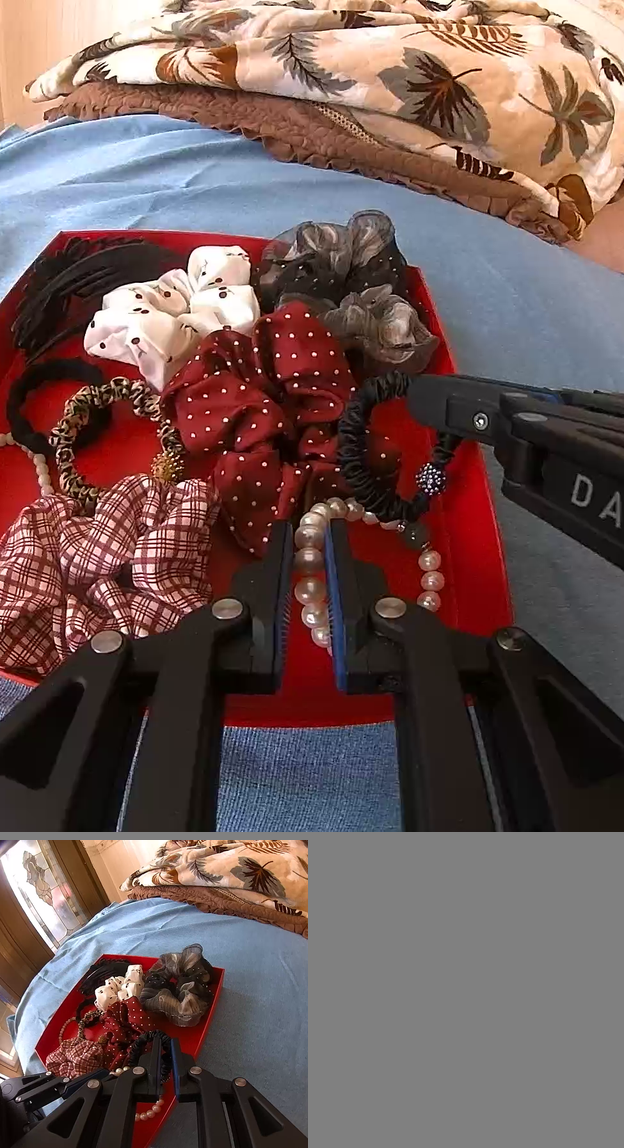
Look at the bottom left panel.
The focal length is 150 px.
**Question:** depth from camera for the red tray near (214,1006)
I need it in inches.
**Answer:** 6.0 in

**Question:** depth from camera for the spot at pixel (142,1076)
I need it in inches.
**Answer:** 2.8 in

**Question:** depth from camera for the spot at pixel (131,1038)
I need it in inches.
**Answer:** 6.2 in

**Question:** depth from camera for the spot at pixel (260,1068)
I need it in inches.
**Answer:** 4.5 in

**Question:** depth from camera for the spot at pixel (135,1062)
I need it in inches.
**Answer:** 5.2 in

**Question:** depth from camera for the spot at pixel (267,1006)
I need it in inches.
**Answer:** 6.1 in

